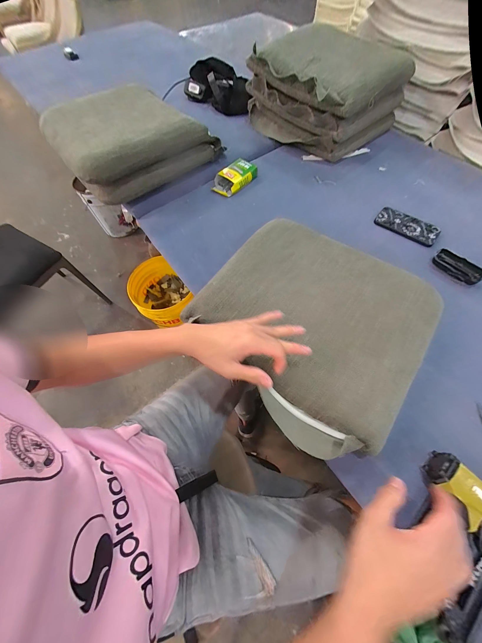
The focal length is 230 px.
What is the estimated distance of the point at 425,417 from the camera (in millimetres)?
417

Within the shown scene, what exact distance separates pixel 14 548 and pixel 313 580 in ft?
1.45

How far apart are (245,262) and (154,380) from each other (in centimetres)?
94.1

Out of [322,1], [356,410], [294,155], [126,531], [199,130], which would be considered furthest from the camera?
[322,1]

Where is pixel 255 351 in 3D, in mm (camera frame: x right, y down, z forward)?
(21, 43, 331)

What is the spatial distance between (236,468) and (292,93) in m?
1.04

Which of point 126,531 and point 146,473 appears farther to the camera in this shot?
point 146,473

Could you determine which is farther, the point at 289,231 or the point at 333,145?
the point at 333,145

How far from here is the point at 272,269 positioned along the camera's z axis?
492mm

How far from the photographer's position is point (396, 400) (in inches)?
14.69

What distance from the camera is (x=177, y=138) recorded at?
0.59m

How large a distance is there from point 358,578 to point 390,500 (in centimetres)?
8.8

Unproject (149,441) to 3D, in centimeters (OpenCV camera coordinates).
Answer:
(-17.7, 23.2, 44.2)

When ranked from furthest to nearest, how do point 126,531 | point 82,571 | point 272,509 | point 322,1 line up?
point 322,1, point 272,509, point 126,531, point 82,571

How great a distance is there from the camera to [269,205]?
2.173 feet

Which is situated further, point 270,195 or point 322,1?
point 322,1

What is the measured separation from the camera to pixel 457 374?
1.480 feet

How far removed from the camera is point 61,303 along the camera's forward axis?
144.4 cm

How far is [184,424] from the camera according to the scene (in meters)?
0.51

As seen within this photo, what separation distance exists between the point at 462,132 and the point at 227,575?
1297 mm

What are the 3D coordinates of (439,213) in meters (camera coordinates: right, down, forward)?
(0.573, -0.310, 0.657)

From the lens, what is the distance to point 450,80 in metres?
0.70

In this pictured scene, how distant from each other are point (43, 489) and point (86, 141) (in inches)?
31.99
